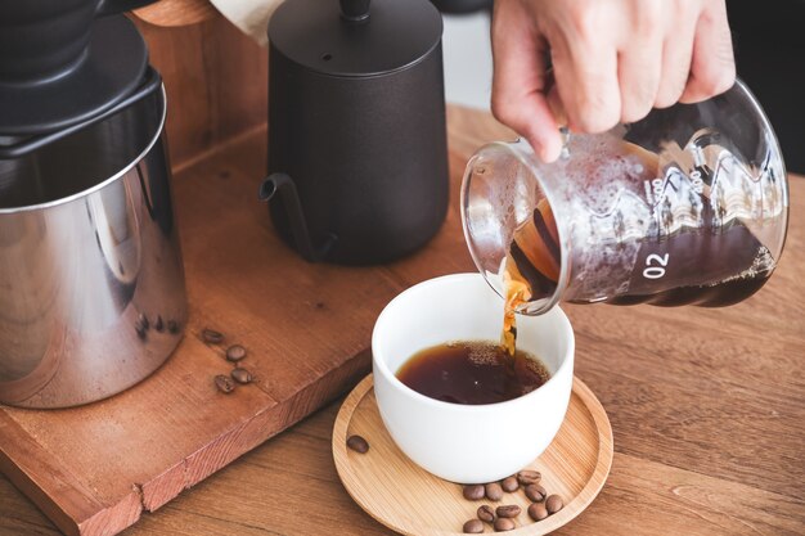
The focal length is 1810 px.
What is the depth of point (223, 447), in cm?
84.4
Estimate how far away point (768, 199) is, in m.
0.79
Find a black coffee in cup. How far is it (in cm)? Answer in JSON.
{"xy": [472, 373], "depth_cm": 85.1}
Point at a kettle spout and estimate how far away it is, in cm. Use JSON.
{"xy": [295, 216], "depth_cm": 90.9}
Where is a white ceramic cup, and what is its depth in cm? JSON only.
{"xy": [457, 423], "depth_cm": 78.9}
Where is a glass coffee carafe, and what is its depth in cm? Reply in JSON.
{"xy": [634, 211], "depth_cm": 77.6}
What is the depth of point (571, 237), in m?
0.77
